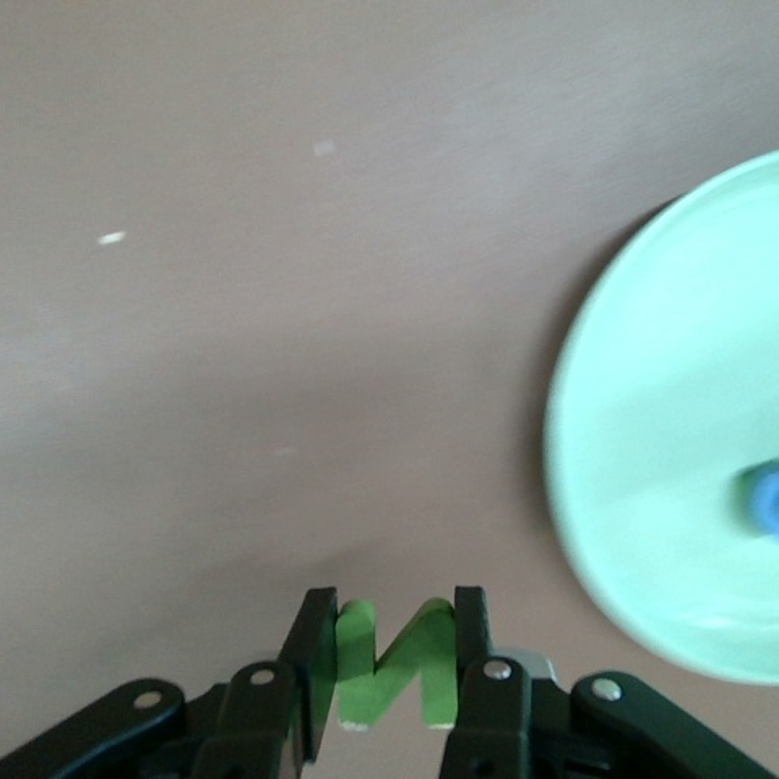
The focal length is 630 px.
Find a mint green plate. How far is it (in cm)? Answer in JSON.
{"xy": [768, 323], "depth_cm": 23.6}
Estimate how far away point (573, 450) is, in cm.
23.2
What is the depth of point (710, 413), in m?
0.24
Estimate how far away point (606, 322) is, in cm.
22.4
